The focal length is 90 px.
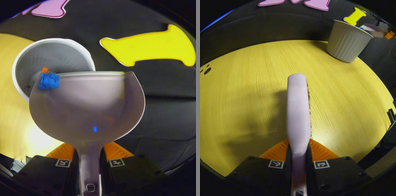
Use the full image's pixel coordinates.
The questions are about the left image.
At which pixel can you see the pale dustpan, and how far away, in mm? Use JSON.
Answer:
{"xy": [88, 108], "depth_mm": 171}

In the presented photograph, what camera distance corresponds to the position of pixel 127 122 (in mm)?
140

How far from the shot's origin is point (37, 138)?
276mm

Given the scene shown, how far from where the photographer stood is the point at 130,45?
17.8 centimetres

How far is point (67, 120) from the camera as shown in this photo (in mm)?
156

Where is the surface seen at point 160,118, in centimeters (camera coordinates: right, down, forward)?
(33.0, 11.6, 36.3)

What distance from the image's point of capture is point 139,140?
1.449 ft

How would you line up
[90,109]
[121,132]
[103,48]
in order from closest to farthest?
[121,132], [90,109], [103,48]

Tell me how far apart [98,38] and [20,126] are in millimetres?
471

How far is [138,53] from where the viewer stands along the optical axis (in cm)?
19.2

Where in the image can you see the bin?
(55, 57)

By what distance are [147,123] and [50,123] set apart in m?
0.47

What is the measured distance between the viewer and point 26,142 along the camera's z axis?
0.785ft

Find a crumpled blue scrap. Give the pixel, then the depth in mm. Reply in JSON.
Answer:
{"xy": [48, 81], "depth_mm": 154}

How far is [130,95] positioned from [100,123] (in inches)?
3.45

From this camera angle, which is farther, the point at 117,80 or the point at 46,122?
the point at 117,80

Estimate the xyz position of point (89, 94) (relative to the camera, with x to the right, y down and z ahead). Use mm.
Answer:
(-16, -9, 174)

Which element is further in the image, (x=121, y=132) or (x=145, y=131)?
(x=145, y=131)

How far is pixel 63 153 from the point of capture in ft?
0.27

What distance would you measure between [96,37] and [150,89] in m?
0.32
